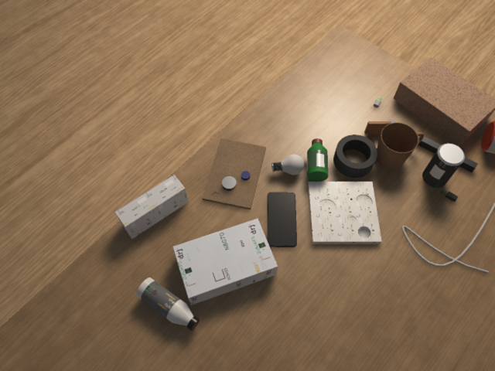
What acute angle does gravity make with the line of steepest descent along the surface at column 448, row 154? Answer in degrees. Roughly 90°.
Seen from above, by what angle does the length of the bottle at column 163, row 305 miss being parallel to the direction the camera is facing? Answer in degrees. Roughly 55°.
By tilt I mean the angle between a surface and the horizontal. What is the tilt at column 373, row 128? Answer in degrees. Roughly 90°.
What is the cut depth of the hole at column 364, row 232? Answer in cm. Roughly 1.4 centimetres.
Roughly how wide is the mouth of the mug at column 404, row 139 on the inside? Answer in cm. Roughly 9.4 centimetres.
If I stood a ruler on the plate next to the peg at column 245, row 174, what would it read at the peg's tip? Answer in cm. Roughly 1.0 centimetres.
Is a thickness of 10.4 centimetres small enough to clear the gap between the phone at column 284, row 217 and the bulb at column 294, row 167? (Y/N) N.
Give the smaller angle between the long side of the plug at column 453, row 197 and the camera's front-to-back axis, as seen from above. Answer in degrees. Roughly 53°.
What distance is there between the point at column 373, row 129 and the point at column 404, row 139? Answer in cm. Roughly 9.0 centimetres.
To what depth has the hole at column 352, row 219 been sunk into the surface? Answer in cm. Roughly 0.4 centimetres.
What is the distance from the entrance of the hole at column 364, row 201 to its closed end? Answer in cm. Roughly 0.5 centimetres.
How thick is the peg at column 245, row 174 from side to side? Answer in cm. Roughly 2.4 centimetres.
